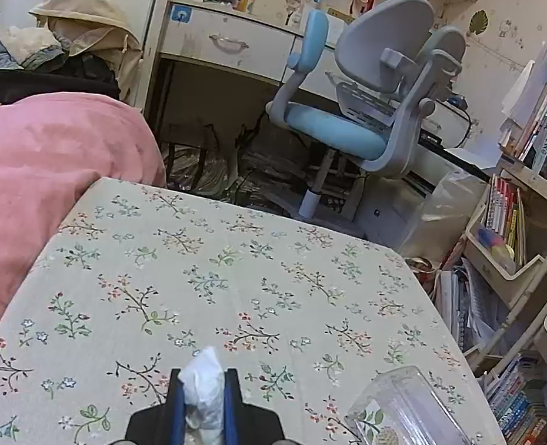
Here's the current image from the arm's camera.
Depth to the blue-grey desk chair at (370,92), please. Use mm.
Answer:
949
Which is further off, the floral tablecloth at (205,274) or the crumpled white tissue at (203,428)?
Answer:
floral tablecloth
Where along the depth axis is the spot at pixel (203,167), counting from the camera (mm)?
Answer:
1517
